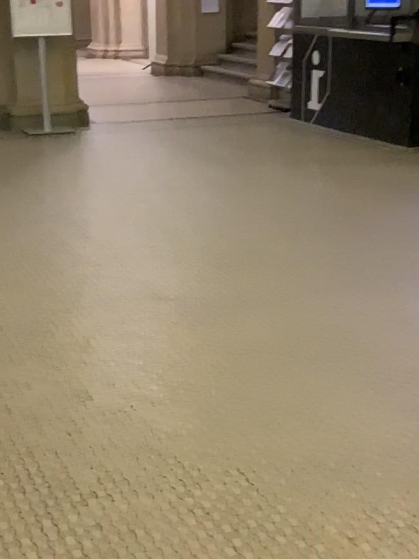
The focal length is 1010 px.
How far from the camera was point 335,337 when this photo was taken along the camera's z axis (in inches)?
174

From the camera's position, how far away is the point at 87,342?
14.3ft

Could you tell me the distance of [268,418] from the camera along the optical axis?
3.60m

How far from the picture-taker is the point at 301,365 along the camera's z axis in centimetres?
410

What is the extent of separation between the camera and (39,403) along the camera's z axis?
3.72 metres

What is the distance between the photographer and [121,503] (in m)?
2.98

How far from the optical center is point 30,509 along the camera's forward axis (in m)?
2.95

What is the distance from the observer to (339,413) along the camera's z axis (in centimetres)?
364
